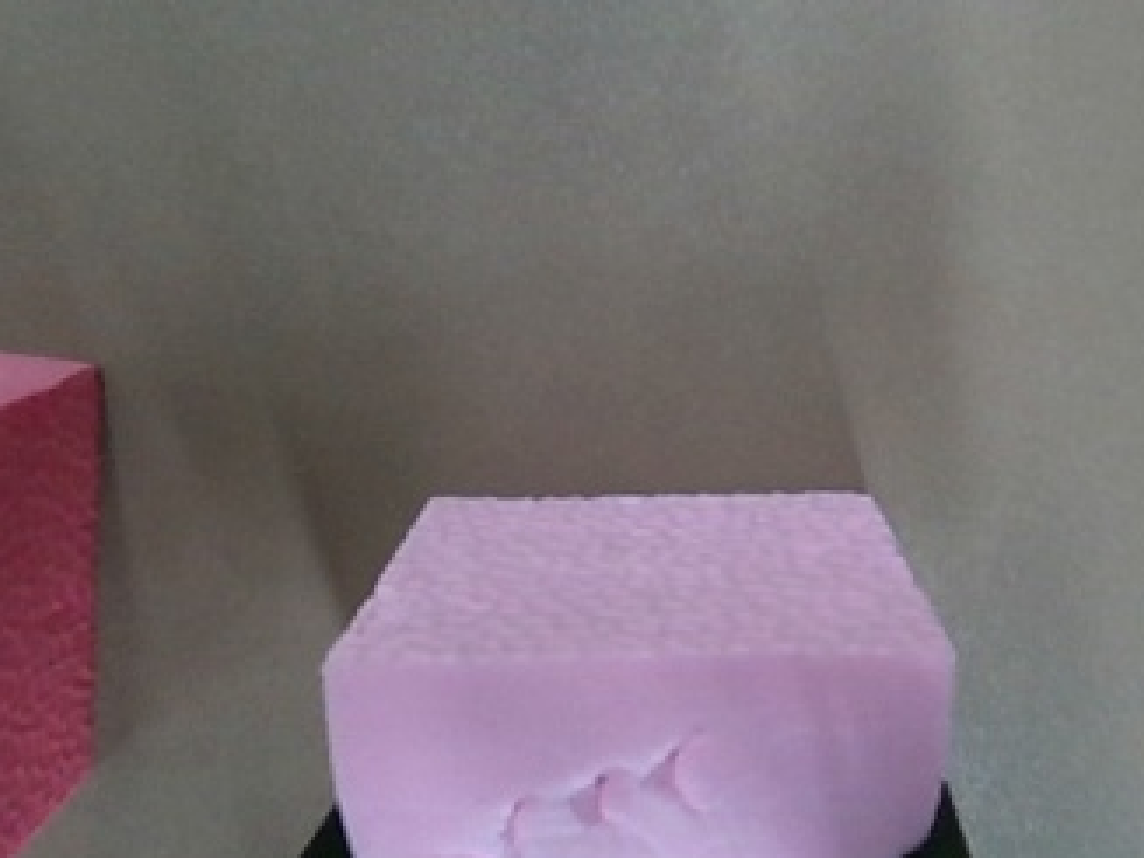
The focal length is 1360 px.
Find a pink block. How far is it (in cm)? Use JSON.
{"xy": [638, 730], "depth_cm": 13.1}
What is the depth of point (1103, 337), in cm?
18.4
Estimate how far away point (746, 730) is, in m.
0.13
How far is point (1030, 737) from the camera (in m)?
0.19
